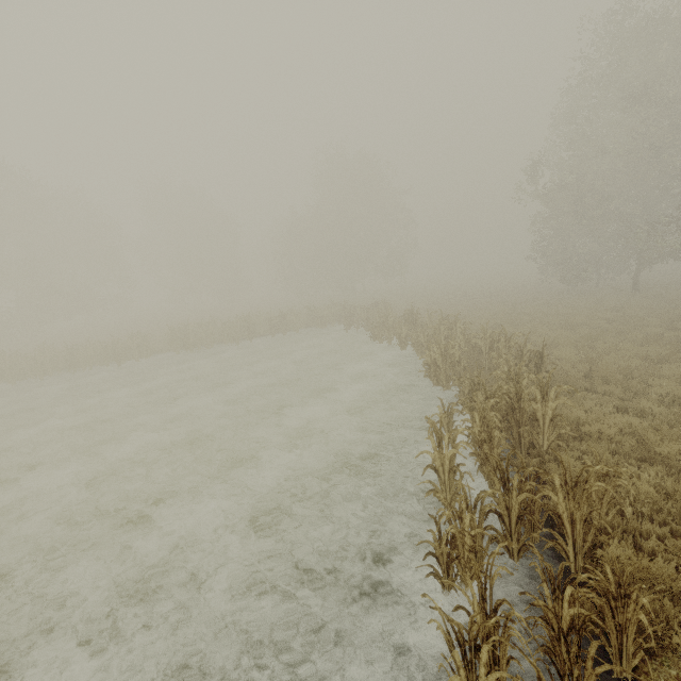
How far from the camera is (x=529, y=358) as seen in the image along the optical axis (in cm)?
1038

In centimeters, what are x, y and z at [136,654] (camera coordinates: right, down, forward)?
(-285, 440, 476)

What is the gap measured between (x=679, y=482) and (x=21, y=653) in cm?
1074

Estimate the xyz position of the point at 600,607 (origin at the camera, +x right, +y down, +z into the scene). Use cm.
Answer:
(291, 298, 381)

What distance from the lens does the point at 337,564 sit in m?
5.75

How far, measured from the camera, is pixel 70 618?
5.43 m

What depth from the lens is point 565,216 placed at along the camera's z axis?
25281mm

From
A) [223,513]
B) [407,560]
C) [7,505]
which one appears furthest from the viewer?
[7,505]

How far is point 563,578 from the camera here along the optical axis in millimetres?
4824

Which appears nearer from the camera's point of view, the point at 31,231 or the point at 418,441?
the point at 418,441

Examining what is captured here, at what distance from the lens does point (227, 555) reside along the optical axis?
6297 millimetres

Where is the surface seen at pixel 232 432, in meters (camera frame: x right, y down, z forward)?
(-3.66, 3.11, 11.52)

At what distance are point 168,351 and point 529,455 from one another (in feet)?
75.0

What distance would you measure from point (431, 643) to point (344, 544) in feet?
6.97

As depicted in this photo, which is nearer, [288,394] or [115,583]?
[115,583]

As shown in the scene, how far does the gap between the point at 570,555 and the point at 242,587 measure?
5.05 metres

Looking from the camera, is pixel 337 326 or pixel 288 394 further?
pixel 337 326

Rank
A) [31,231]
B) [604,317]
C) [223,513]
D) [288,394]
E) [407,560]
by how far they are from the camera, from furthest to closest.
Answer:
[31,231], [604,317], [288,394], [223,513], [407,560]
